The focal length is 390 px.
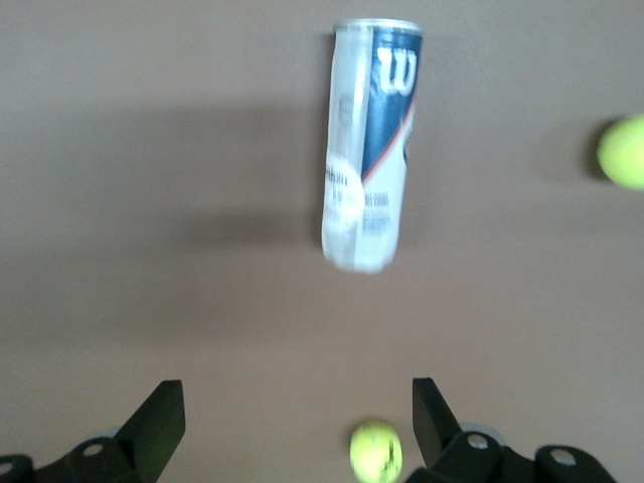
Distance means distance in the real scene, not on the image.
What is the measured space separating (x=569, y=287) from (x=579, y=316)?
4.4cm

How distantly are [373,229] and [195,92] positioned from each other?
0.215 meters

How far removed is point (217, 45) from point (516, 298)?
41.5cm

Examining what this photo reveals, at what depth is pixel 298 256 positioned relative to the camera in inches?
17.08

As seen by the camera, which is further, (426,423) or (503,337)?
(503,337)

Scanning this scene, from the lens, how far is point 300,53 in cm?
35.8

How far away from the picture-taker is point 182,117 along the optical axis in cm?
37.9

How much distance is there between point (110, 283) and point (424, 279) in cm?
36.2

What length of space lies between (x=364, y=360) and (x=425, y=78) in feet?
1.075

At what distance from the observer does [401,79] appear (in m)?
0.305

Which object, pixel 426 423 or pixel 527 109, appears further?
pixel 527 109

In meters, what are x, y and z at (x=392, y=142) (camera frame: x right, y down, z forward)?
(0.056, -0.083, 0.321)

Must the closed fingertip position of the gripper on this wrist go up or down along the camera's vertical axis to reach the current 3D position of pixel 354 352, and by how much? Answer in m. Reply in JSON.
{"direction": "down", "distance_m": 0.076}

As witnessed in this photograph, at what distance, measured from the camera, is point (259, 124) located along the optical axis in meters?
0.381

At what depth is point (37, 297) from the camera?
0.458m

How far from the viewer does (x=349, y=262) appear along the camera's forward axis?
14.21 inches

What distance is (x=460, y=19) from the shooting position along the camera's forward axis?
13.58 inches

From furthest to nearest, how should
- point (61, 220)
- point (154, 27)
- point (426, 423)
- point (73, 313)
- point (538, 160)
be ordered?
1. point (73, 313)
2. point (61, 220)
3. point (538, 160)
4. point (154, 27)
5. point (426, 423)

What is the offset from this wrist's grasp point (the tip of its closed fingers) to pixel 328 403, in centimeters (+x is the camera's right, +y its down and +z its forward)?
(1.6, 15.1, 34.9)

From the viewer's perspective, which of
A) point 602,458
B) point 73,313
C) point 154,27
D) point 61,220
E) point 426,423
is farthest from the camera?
point 602,458

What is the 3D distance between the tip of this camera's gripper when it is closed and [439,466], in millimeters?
82

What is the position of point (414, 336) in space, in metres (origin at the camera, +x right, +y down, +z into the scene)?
(0.108, 0.113, 0.471)

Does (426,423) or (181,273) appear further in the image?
(181,273)

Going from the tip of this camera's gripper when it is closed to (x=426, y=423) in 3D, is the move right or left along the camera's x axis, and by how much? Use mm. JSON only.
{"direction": "right", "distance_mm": 45}

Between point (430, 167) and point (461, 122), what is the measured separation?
0.169ft

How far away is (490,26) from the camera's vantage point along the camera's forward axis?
346 mm

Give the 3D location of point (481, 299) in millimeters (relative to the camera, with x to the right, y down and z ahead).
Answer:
(182, 65, 451)
